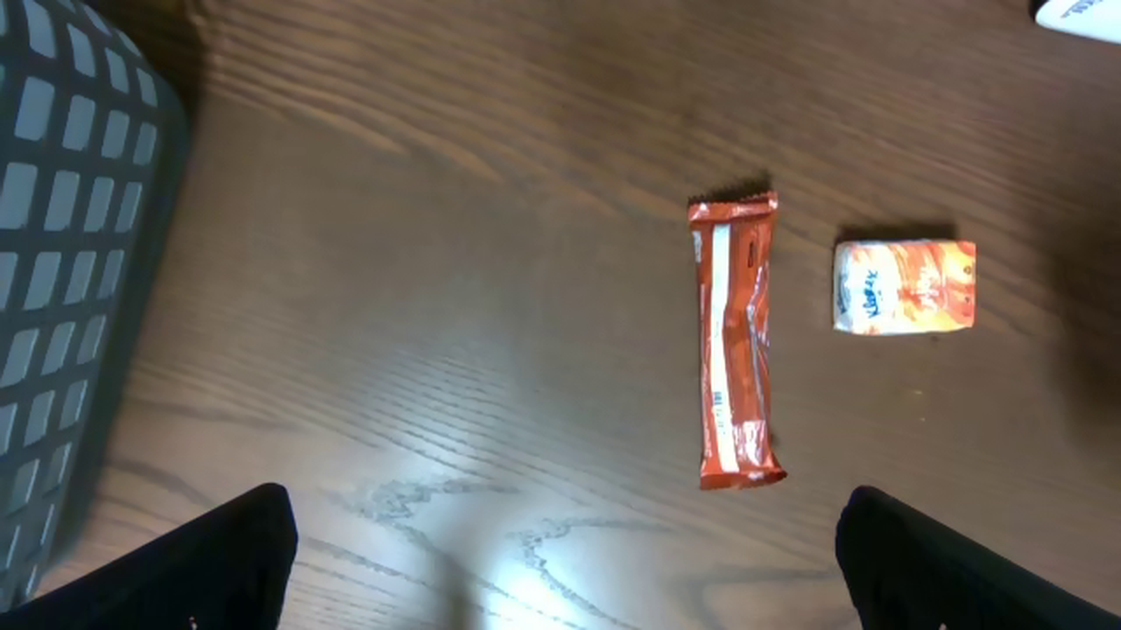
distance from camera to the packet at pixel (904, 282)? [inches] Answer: 12.9 in
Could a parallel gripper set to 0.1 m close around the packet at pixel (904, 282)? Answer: yes
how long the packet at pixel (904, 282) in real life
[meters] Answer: 0.078 m
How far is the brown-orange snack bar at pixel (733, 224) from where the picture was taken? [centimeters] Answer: 34.3 cm
